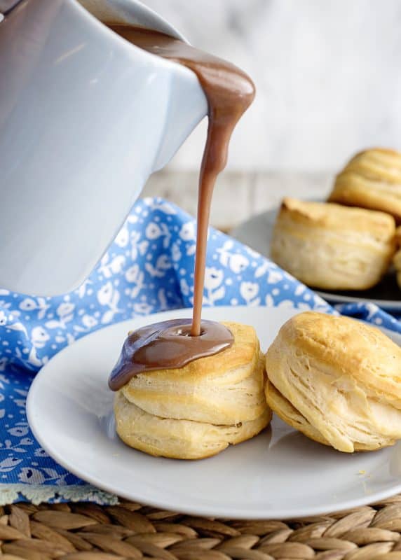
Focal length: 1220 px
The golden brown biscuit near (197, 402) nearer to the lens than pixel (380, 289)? yep
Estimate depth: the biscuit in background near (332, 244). About 66.6 centimetres.
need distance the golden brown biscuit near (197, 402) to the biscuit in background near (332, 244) Roughly 23.7 centimetres.
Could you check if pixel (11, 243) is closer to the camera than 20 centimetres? nope
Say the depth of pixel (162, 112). Roughly 40.1 centimetres from the viewpoint.
